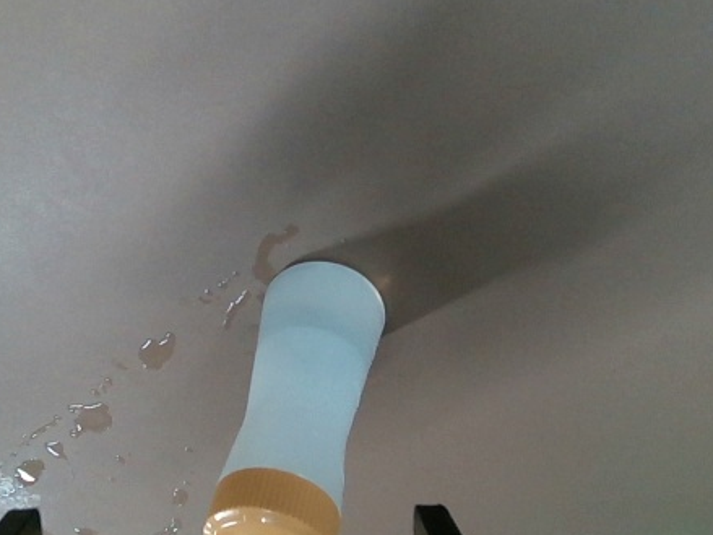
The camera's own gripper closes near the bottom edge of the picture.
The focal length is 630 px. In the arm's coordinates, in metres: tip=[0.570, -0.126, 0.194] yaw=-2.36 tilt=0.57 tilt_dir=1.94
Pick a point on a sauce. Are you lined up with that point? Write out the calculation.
Sauce: pixel (299, 405)
Where the gripper would land: (341, 174)
Gap right in the picture ≈ 0.000 m
Gap up in the picture ≈ -0.063 m
Picture right, in the arm's axes = (cos(yaw), sin(yaw)) = (cos(-2.36), sin(-2.36)) = (-0.710, -0.704)
Picture up, in the arm's axes = (-sin(yaw), cos(yaw)) = (0.704, -0.710)
Move = gap right × picture right + gap up × picture up = 0.000 × (-0.710, -0.704) + (-0.063) × (0.704, -0.710) = (-0.044, 0.045) m
Target = tip + move = (0.570, -0.126) + (-0.044, 0.045) = (0.526, -0.081) m
Length of the move = √((-0.044)² + 0.045²) = 0.063 m
Lined up (within 0.02 m)? 0.063 ≥ 0.02, so no
